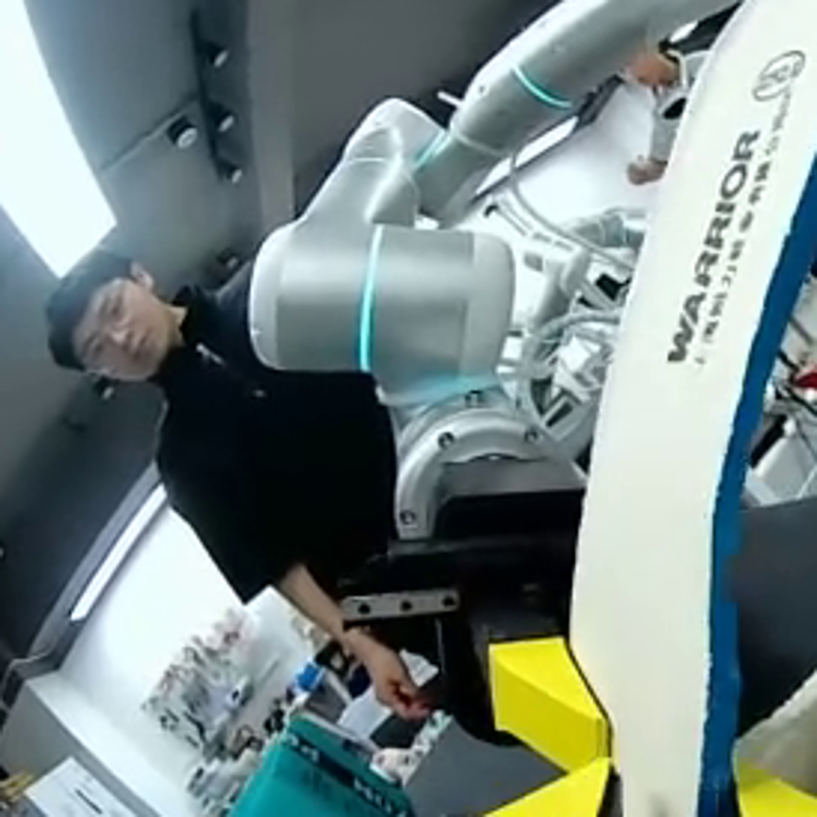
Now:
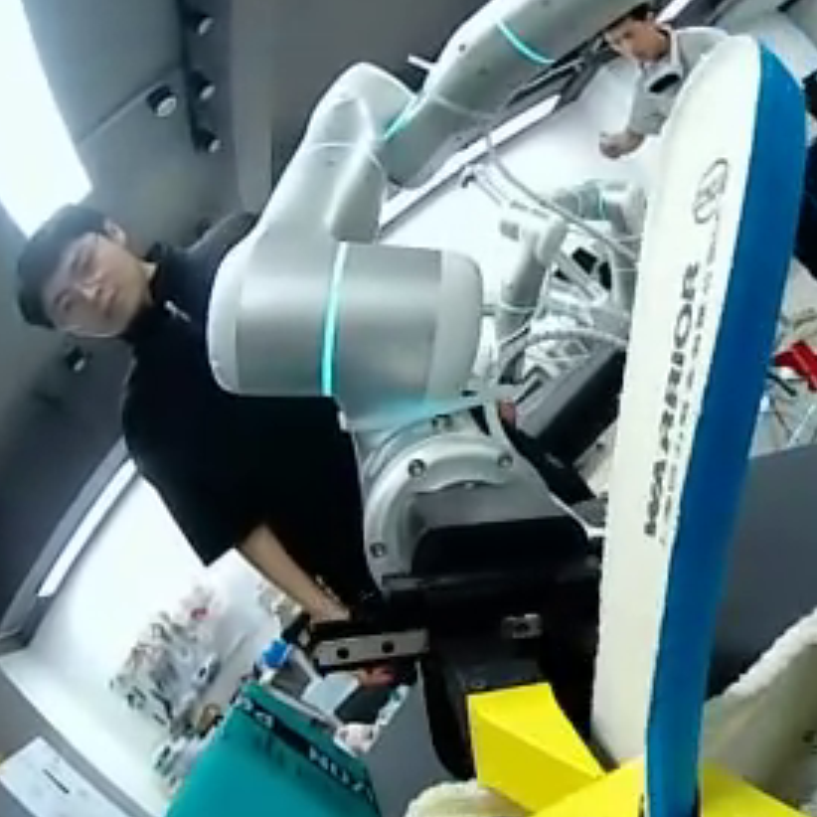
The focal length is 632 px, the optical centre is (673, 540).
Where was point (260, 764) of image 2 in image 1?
[309, 798]
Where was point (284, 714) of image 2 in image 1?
[325, 743]
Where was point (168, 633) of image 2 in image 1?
[200, 657]
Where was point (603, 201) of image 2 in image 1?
[625, 229]
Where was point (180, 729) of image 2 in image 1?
[213, 750]
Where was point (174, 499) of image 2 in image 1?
[211, 534]
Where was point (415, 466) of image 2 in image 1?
moved
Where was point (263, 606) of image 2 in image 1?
[296, 630]
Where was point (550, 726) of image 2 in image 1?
moved
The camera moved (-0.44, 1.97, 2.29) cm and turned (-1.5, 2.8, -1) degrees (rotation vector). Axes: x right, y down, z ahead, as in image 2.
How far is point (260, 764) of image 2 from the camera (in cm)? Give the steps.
Match in image 1: (309, 798)
Lens distortion: too large to triangulate
Estimated depth ≈ 32.7 cm
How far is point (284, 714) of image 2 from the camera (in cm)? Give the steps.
Match in image 1: (325, 743)
Lens distortion: too large to triangulate
Estimated depth ≈ 46.5 cm
